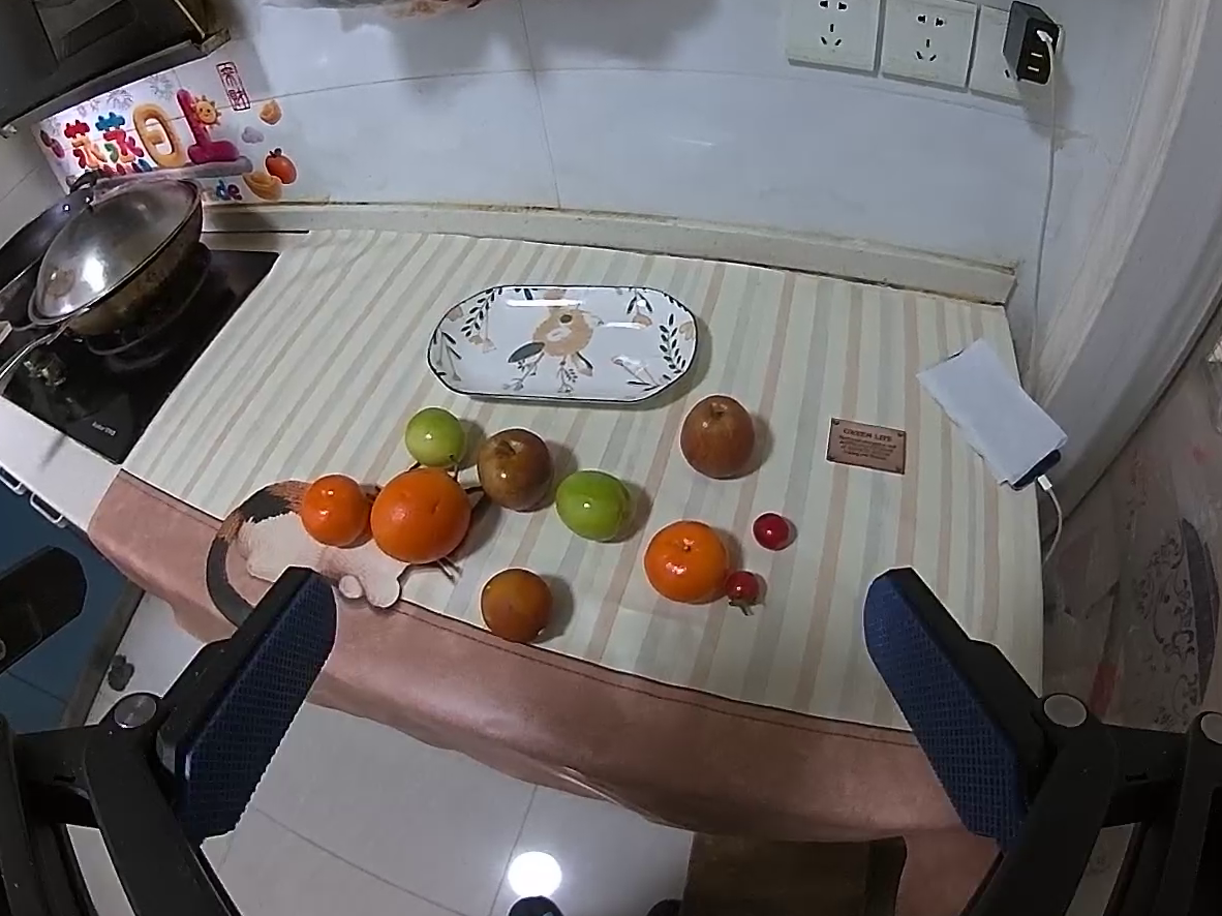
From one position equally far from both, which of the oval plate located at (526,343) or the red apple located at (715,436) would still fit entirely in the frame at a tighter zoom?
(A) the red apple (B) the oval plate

(A)

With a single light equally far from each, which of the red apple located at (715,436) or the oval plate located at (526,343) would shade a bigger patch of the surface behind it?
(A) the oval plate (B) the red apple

(A)

